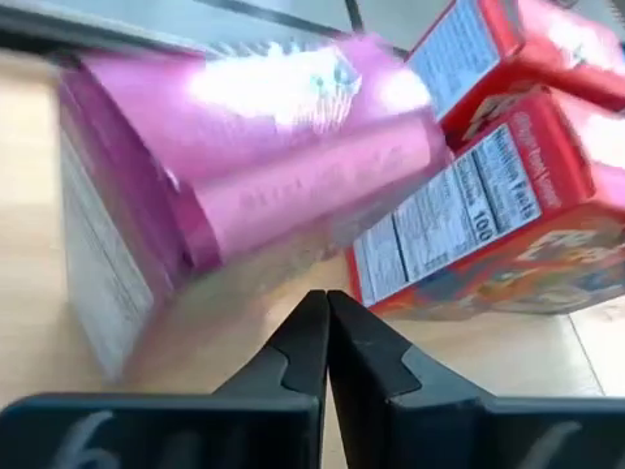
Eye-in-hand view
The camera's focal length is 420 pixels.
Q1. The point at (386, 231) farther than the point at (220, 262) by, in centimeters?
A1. Just about 13.0 centimeters.

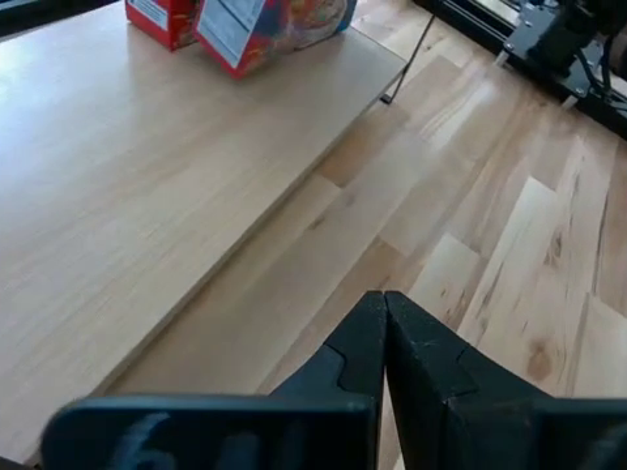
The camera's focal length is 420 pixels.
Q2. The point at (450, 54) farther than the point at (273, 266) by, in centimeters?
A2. Just about 24.1 centimeters.

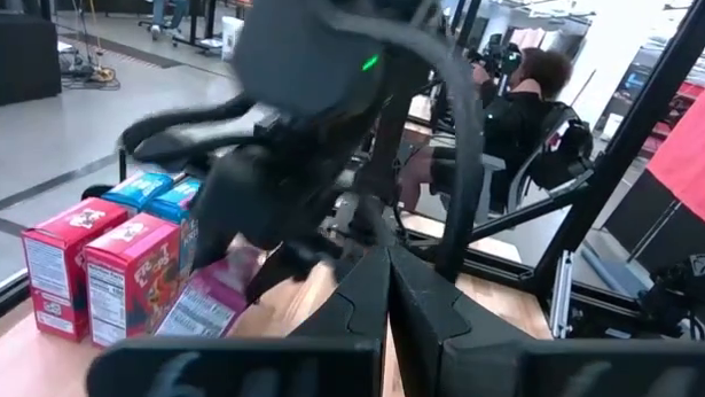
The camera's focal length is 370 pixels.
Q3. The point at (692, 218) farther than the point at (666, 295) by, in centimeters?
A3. Just about 199.0 centimeters.

